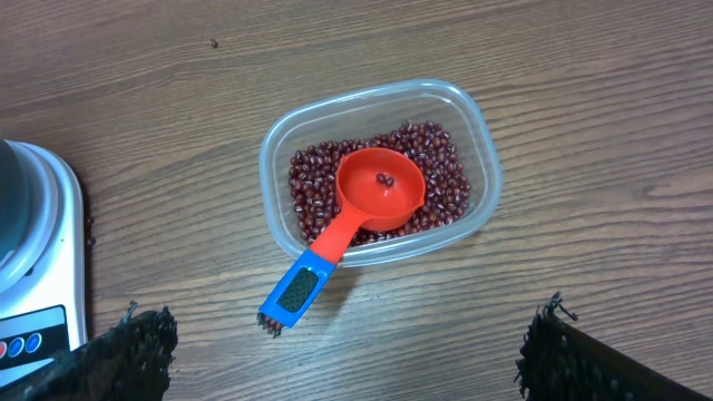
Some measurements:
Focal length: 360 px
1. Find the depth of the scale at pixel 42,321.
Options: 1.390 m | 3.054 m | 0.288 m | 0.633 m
0.288 m
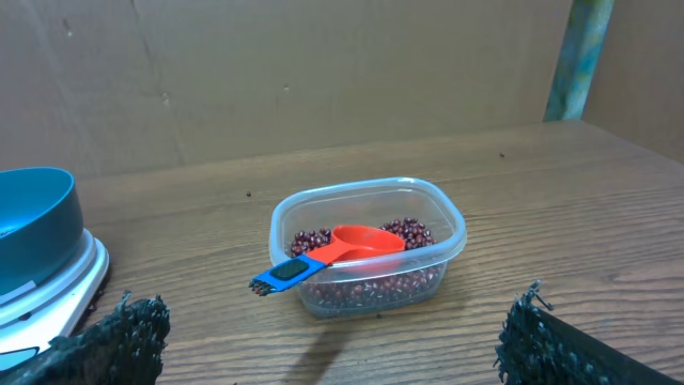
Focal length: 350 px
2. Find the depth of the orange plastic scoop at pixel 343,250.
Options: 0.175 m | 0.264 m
0.264 m
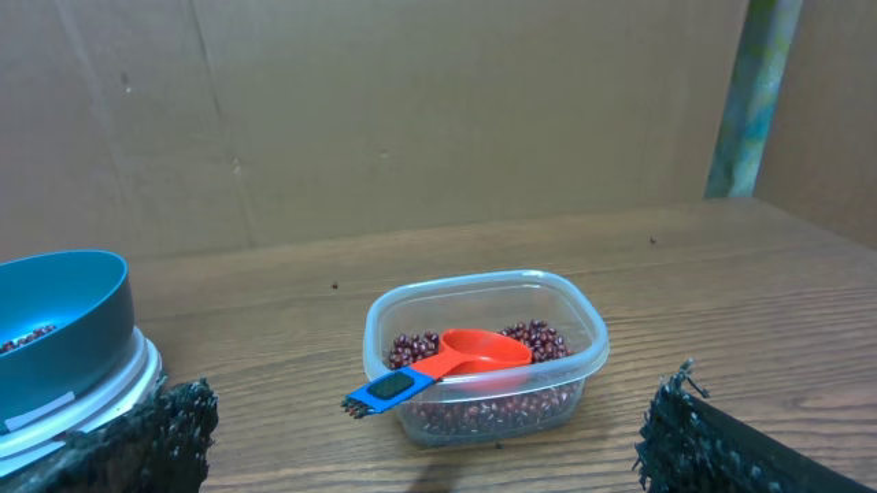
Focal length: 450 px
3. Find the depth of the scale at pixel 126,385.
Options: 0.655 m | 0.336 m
0.336 m
